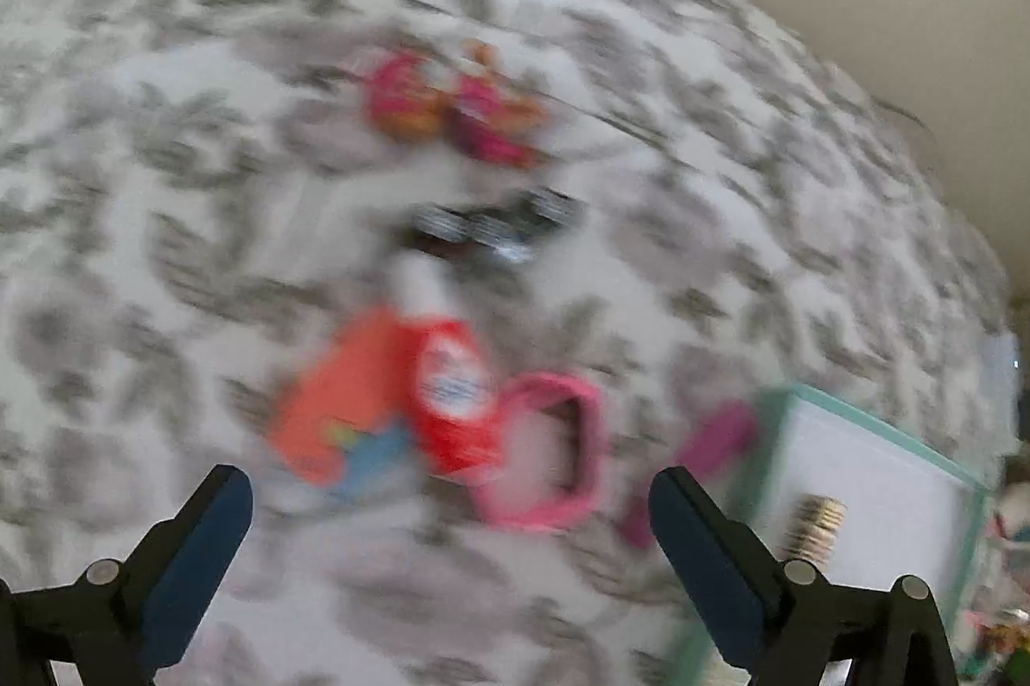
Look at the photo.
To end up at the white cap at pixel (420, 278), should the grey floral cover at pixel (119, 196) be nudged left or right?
Right
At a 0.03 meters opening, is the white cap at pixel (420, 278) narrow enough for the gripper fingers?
Yes
